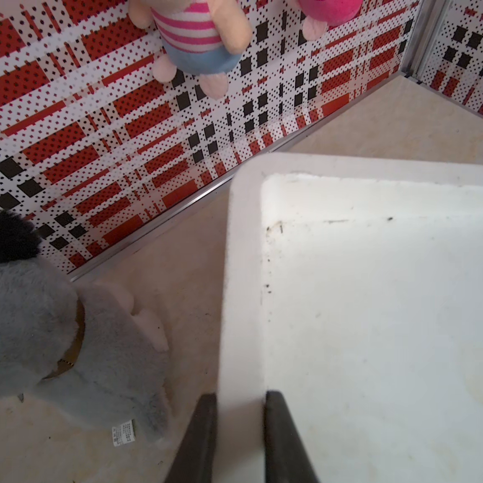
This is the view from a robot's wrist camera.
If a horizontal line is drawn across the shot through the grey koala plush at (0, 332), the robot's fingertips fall below it.
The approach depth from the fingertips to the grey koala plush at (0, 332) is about 92 millimetres.
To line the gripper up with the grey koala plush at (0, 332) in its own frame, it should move 169 millimetres left and 53 millimetres down.
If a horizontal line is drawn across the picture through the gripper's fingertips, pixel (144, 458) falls below it.
